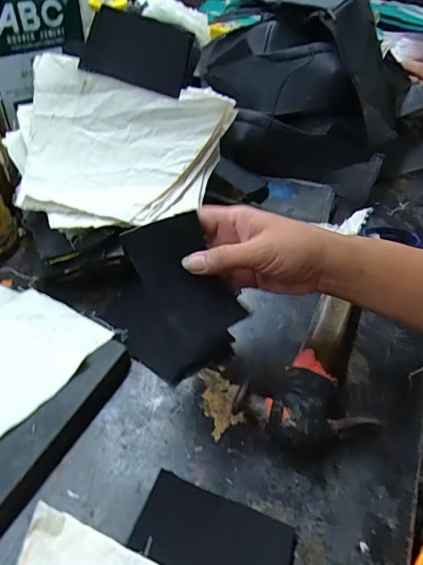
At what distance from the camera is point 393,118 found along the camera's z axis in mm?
618

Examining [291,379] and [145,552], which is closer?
[145,552]

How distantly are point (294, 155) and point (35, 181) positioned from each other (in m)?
0.327

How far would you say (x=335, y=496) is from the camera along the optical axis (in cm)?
32.0

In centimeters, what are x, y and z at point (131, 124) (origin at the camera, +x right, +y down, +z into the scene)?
(-8.4, -16.7, 45.6)

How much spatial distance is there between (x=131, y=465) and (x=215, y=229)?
201mm

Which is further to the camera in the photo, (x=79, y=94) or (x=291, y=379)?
(x=79, y=94)

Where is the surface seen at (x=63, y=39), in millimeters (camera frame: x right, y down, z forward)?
(-199, -325, 578)

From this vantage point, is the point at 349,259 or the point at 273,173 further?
the point at 273,173

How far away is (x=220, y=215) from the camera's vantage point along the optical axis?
35.8 cm

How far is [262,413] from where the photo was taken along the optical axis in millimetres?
331

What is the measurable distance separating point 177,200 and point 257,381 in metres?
0.199

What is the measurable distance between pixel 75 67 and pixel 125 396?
13.21 inches

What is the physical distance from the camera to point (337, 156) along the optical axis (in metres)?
0.564

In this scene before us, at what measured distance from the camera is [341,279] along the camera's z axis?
1.141 ft

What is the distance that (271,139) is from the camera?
0.573 metres

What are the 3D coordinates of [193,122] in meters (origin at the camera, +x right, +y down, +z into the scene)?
(-0.019, -0.168, 0.454)

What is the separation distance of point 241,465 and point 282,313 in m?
0.161

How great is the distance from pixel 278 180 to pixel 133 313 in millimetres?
289

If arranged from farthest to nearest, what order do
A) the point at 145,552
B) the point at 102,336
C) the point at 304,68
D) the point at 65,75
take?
the point at 304,68, the point at 65,75, the point at 102,336, the point at 145,552

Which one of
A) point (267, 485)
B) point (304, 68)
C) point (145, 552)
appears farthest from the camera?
point (304, 68)

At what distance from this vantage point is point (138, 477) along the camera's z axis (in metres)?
0.328

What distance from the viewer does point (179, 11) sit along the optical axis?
2.647ft
